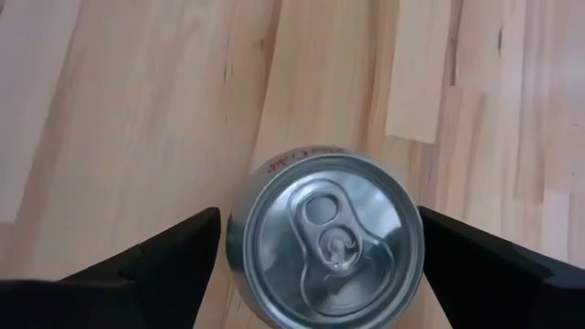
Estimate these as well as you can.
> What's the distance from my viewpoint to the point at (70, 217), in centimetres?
18.8 cm
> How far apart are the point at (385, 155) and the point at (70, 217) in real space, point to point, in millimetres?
218 mm
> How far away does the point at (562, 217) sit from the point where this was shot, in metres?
0.233 m
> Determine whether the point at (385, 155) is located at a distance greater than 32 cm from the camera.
no
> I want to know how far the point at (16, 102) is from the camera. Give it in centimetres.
19.3 cm
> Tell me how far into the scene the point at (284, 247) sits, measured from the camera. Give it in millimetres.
84 mm
